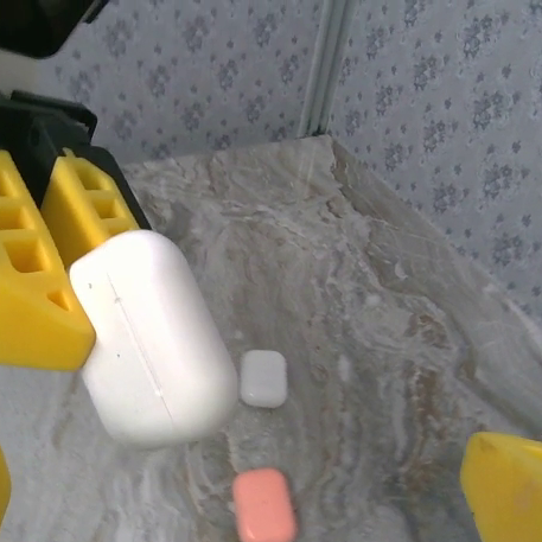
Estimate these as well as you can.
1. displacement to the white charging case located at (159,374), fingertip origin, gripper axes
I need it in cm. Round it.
2 cm left, 0 cm up and 3 cm forward to get there.
